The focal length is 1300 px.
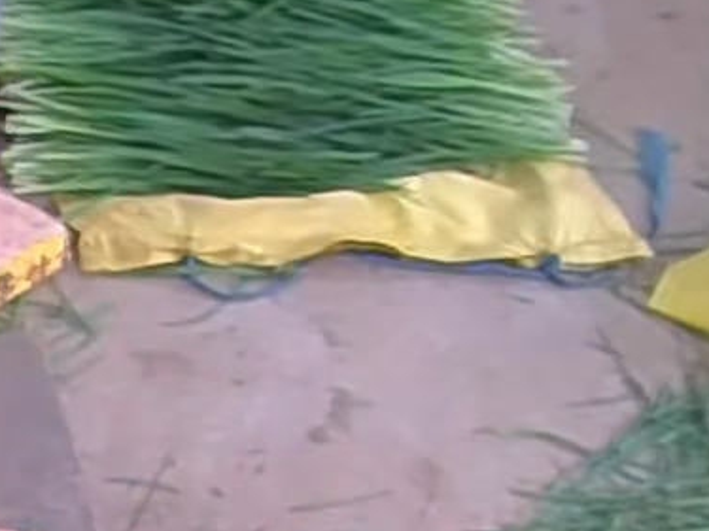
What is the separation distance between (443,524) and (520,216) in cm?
43.1

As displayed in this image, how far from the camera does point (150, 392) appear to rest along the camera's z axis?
1093 mm

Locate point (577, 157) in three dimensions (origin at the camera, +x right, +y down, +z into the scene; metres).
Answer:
(0.233, -0.114, 1.487)

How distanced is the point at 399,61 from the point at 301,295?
346mm

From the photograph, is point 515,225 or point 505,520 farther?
point 515,225

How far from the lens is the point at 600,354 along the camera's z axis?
1.218 metres

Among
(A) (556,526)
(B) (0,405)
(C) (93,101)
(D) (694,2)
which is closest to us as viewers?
(B) (0,405)

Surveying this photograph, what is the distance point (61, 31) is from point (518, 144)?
0.513 meters

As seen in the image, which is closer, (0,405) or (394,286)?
(0,405)

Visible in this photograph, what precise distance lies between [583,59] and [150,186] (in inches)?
24.70

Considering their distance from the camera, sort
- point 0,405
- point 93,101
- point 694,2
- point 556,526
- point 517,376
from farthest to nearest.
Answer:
point 694,2 > point 93,101 > point 517,376 > point 556,526 > point 0,405

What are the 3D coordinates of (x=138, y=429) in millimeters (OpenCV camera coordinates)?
(-173, 133, 1043)

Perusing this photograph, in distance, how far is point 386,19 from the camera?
1510 mm

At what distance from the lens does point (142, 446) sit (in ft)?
3.340

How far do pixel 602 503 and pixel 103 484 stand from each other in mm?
389

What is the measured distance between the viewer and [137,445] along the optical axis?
3.347ft

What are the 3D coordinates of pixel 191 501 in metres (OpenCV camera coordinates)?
(-0.122, 0.180, 0.982)

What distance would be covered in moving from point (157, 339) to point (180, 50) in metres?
0.384

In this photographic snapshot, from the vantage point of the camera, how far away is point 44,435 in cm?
71.7

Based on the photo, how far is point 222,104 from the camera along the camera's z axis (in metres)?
1.353

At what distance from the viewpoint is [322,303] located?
1208 mm

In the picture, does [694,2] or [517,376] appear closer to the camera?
[517,376]

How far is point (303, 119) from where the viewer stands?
1.359m
